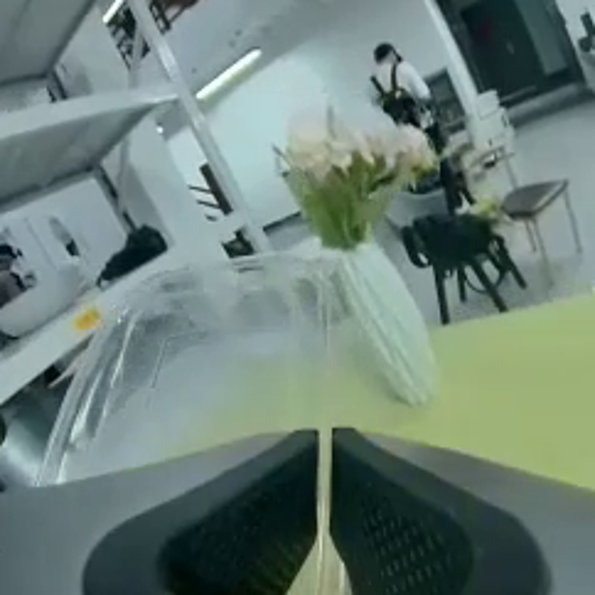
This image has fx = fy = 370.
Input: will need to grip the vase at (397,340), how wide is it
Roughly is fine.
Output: Around 7cm.
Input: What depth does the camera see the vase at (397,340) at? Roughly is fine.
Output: Around 40cm.
